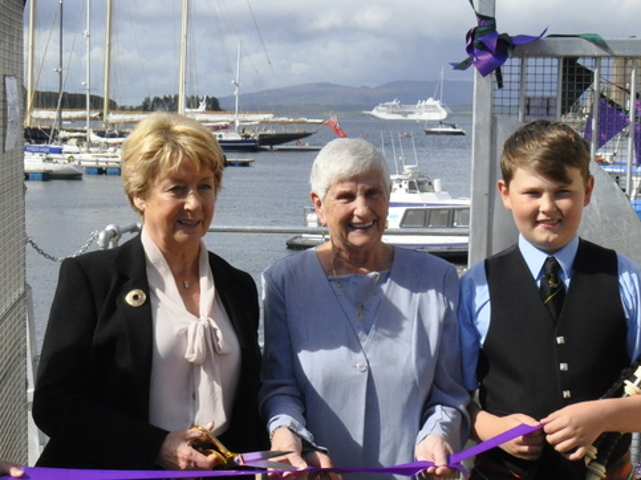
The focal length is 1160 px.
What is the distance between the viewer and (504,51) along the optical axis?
4.21m

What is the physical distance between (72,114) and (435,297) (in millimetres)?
70131

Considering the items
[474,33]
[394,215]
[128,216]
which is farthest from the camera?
[128,216]

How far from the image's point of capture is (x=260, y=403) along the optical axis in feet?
8.98

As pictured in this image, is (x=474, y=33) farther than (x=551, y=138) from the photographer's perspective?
Yes

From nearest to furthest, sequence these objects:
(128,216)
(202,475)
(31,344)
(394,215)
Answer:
1. (202,475)
2. (31,344)
3. (394,215)
4. (128,216)

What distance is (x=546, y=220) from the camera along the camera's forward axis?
2.78m

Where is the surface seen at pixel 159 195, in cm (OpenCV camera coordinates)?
(-36, -10, 261)

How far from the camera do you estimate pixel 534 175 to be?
278 cm

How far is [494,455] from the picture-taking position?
9.11 feet

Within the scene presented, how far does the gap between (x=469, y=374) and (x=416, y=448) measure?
264mm

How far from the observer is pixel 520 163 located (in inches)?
110

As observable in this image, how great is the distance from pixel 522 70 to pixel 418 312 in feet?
6.08

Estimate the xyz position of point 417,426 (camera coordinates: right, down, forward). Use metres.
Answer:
(0.23, 0.44, 2.76)

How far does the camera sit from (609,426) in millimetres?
2632

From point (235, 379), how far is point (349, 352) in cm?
28

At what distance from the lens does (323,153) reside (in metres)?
2.71

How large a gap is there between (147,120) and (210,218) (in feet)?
0.90

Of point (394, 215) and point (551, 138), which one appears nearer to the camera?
point (551, 138)

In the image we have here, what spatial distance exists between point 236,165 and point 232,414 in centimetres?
6080

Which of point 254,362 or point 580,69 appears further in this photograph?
point 580,69

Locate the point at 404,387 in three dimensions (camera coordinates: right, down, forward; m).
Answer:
(0.20, 0.35, 2.75)

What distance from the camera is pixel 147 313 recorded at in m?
2.62
